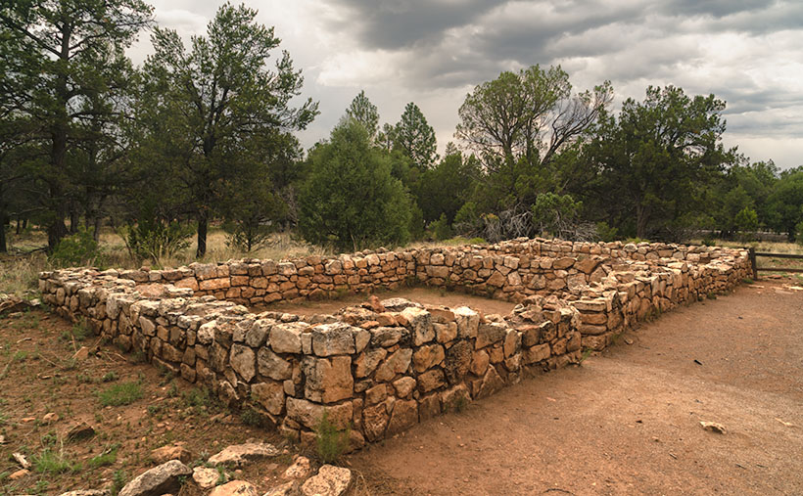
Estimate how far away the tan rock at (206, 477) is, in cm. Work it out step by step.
Opposite edges: (192, 477), (220, 477)
Physical size ≈ 20.7 cm
Size in the image = 220 - 192 = 28 px
Focal length ≈ 410 px
Distance from the camera = focal length · physical size / size in the image = 410 · 20.7 / 28 = 303.1 cm
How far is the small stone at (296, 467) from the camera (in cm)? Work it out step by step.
Opposite edges: (284, 471), (311, 471)
Physical size ≈ 21.0 cm
Size in the image = 311 - 284 = 27 px
Distance from the camera = focal length · physical size / size in the image = 410 · 21.0 / 27 = 318.9 cm
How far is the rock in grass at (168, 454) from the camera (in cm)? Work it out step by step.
Opposite edges: (149, 456), (191, 454)
Physical size ≈ 33.6 cm
Size in the image = √((191 - 149)² + (456 - 454)²) = 42 px
Distance from the camera = focal length · physical size / size in the image = 410 · 33.6 / 42 = 328.0 cm
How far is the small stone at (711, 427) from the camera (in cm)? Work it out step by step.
Opposite edges: (699, 423), (726, 430)
Physical size ≈ 27.1 cm
Size in the image = √((726 - 699)² + (430 - 423)²) = 28 px
Distance from the camera = focal length · physical size / size in the image = 410 · 27.1 / 28 = 396.8 cm
